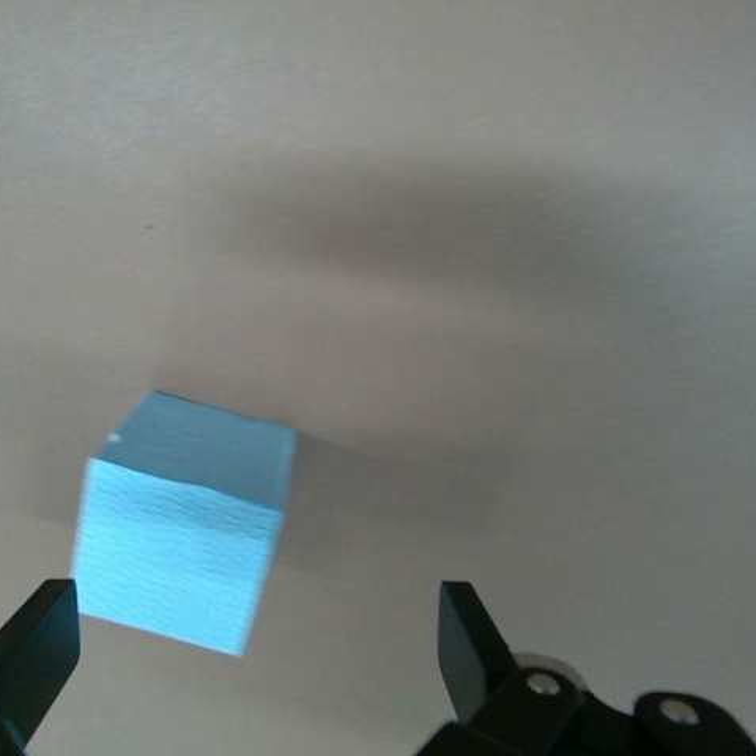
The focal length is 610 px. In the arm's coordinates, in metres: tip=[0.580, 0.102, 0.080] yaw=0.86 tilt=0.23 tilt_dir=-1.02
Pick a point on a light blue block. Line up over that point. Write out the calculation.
Light blue block: pixel (185, 523)
Going straight down, the gripper lands at: (267, 567)
Error right in the image ≈ -0.024 m
Error up in the image ≈ 0.015 m
Image right, in the arm's axes = (cos(yaw), sin(yaw)) = (cos(0.86), sin(0.86)) = (0.652, 0.758)
Image up, in the arm's axes = (-sin(yaw), cos(yaw)) = (-0.758, 0.652)
Move = error right * image right + error up * image up = -0.024 * (0.652, 0.758) + 0.015 * (-0.758, 0.652) = (-0.027, -0.008) m
Goal = tip + move = (0.580, 0.102) + (-0.027, -0.008) = (0.553, 0.094) m
Distance to move = sqrt((-0.027)^2 + (-0.008)^2) = 0.028 m
Already lined up (within 0.02 m)? 0.028 >= 0.02, so no
